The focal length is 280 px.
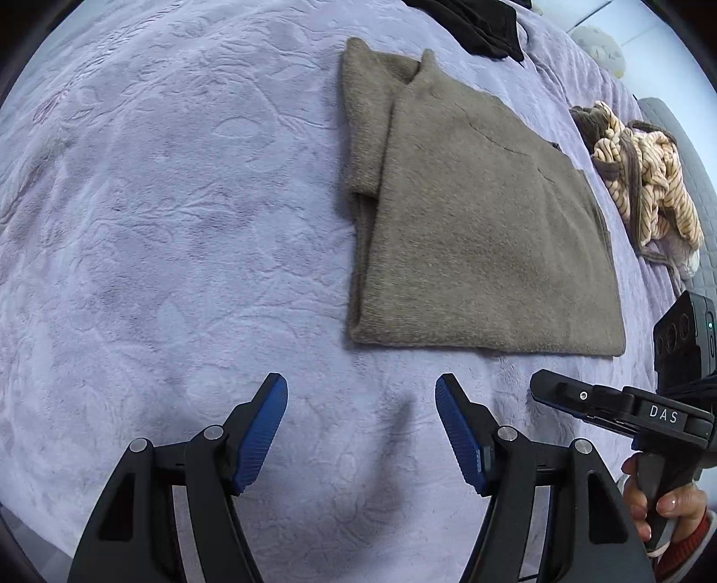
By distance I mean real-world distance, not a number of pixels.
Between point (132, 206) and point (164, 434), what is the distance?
0.119 m

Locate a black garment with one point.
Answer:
[474,22]

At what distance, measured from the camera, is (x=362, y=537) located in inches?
4.57

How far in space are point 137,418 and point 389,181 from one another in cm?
18.5

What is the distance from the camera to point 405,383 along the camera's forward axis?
0.144 m

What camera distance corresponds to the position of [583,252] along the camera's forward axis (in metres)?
0.261

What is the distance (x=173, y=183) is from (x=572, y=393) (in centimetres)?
28.8

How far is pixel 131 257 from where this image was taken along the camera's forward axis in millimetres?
102

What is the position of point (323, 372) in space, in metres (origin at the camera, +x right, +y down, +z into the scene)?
(-0.018, 0.034, 0.131)

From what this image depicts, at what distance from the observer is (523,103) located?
11.08 inches

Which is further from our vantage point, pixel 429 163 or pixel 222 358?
pixel 429 163

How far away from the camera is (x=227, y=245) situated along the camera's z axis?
12.3 cm

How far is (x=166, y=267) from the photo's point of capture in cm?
11.0

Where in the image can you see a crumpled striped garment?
[645,179]

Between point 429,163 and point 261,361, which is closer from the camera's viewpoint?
point 261,361

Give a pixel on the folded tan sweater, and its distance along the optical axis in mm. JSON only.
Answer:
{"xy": [484, 233], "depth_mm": 179}

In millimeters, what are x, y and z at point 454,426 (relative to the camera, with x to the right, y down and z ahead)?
(35, 46, 91)

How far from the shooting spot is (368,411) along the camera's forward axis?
135mm

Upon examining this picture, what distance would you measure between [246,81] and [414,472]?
27.5 cm

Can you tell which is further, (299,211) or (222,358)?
(299,211)
